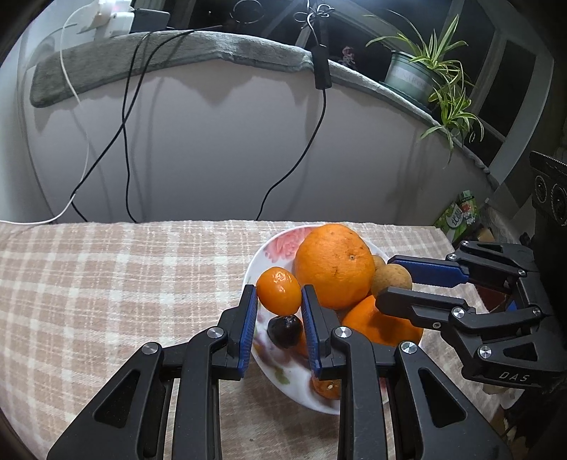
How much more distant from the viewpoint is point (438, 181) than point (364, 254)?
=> 35.8 centimetres.
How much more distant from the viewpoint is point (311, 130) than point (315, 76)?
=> 9.2 centimetres.
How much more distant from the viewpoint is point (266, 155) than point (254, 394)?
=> 21.7 centimetres.
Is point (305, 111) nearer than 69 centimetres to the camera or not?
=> Yes.
